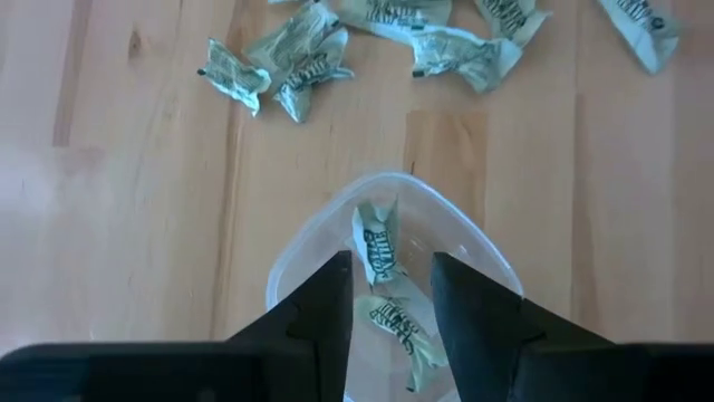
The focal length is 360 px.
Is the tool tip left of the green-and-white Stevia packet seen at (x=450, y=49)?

yes

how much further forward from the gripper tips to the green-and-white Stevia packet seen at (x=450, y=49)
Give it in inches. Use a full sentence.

The green-and-white Stevia packet seen at (x=450, y=49) lies ahead of the gripper tips, along the gripper axis, by 4.1 in.

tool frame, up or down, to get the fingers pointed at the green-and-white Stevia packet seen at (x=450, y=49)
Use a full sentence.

For pointing at the green-and-white Stevia packet seen at (x=450, y=49), the required vertical shift in the gripper's own frame is up.

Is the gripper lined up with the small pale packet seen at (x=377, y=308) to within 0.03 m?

no

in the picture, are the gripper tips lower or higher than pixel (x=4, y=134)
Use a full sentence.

The gripper tips are lower in the picture.

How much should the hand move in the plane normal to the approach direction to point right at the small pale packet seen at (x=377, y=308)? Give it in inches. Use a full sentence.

Aligning the claw with the small pale packet seen at (x=377, y=308) in the gripper's frame takes 0.1 in left and 2.2 in down.

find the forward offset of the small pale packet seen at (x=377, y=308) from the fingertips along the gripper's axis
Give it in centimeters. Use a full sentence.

The small pale packet seen at (x=377, y=308) lies ahead of the gripper tips, along the gripper axis, by 5.8 cm.

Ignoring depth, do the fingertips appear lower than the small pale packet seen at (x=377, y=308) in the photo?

No.

